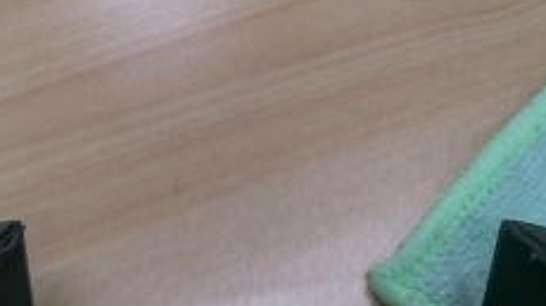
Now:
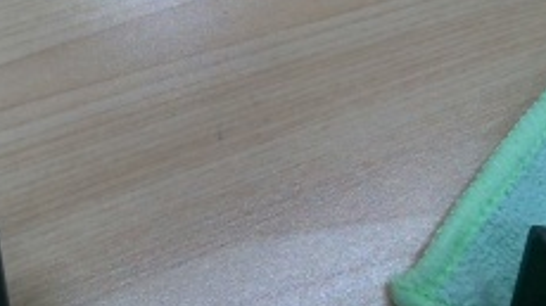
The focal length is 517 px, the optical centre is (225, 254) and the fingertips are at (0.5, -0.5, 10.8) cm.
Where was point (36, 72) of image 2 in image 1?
out of view
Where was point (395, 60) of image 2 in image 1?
[358, 108]
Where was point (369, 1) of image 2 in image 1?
[334, 46]
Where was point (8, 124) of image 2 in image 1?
out of view
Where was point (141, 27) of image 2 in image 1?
[98, 77]
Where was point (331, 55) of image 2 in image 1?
[293, 104]
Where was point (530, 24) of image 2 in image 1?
[498, 69]
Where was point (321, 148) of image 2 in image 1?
[283, 201]
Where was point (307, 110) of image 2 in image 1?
[268, 162]
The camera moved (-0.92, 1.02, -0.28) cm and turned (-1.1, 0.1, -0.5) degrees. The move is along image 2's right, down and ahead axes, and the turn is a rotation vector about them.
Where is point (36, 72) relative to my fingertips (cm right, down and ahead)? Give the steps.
Same point in image 1: out of view, so can't triangulate
Estimated depth: about 12.0 cm
Right of the camera = (x - centre x) * depth / focal length = (36 - 225) * 12.0 / 517 = -4.4 cm
Down from the camera = (y - centre y) * depth / focal length = (72 - 254) * 12.0 / 517 = -4.2 cm
Offset = (right, down, depth) - fingertips = (-4.4, -4.2, 12.0) - (0.5, -0.5, 10.8) = (-4.9, -3.7, 1.2) cm
Between the fingers? no
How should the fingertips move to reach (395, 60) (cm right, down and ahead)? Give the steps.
Same point in image 1: (358, 108)
Lens distortion: small
Without the rotation = (358, 108) rotated by (1.1, -0.1, 0.5) degrees = (359, 98)
Parallax in y = 98 - 60 = 38 px
Pixels from centre = 98 - 254 = -156 px
Depth = (focal length * move down - pixels from centre * move ahead) / parallax = (517 * 1.02 - (-156) * (-0.28)) / 38 = (527.34 - 43.68) / 38 = 483.66 / 38 = 12.7 cm
Right of the camera = (x - centre x) * depth / focal length = (395 - 225) * 12.7 / 517 = 4.2 cm
Down from the camera = (y - centre y) * depth / focal length = (60 - 254) * 12.7 / 517 = -4.8 cm
Offset = (right, down, depth) - fingertips = (4.2, -4.8, 12.7) - (0.5, -0.5, 10.8) = (3.7, -4.3, 1.9) cm
Between the fingers? no
